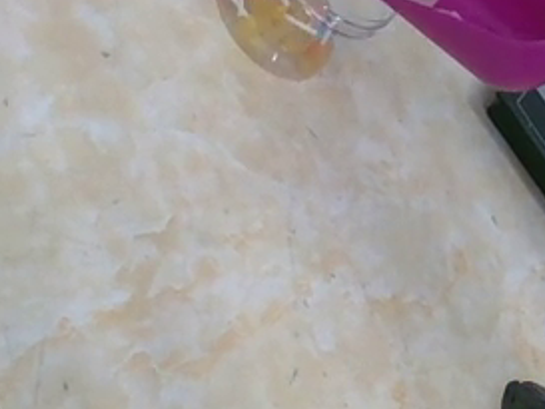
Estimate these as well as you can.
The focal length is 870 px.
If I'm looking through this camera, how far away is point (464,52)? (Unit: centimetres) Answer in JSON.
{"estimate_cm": 44.0}
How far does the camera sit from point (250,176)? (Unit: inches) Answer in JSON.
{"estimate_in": 17.6}
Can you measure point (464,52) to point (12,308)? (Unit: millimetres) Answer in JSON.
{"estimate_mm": 251}
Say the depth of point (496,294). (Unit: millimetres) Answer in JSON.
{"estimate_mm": 545}
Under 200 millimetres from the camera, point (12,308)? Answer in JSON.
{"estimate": false}
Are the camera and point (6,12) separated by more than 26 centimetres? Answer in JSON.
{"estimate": true}
